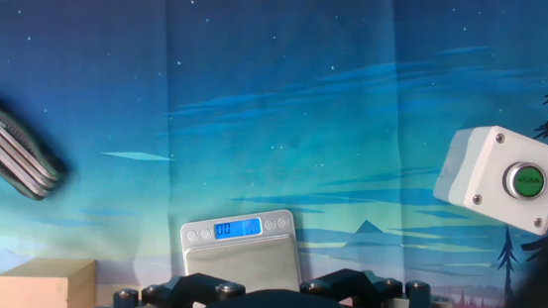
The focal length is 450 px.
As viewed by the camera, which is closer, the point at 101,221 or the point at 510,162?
the point at 510,162

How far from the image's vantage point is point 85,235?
1.386 ft

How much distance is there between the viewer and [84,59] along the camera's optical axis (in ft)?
1.389

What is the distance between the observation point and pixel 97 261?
0.423m

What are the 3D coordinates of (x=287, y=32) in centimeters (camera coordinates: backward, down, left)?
(-42.5, -11.6, -1.3)

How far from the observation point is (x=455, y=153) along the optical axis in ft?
1.327

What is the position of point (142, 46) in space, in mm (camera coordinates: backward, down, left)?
(-424, -102, 124)

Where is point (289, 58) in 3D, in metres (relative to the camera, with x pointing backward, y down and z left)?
(-0.425, -0.091, -0.015)

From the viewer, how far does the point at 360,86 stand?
1.394 feet

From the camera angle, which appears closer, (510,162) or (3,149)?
(510,162)

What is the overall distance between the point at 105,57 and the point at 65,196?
0.442ft

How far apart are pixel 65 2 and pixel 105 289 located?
27.1cm

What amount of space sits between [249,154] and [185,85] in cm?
8.9

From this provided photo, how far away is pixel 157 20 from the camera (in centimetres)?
42.4

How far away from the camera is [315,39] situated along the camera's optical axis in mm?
425

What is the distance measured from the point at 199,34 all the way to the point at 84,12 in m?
0.109

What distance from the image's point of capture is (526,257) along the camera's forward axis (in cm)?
42.8

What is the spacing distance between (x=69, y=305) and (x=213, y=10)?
11.30 inches

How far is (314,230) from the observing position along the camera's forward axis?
0.425 meters

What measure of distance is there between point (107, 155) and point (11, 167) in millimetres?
81
